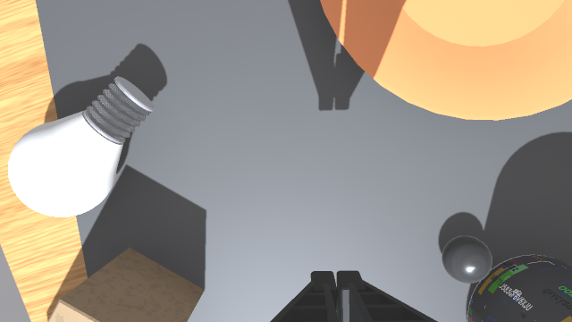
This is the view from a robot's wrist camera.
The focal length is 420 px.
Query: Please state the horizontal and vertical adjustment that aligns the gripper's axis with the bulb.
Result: 122 mm left; 46 mm up
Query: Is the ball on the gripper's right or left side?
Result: right
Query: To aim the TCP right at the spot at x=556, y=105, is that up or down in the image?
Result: up
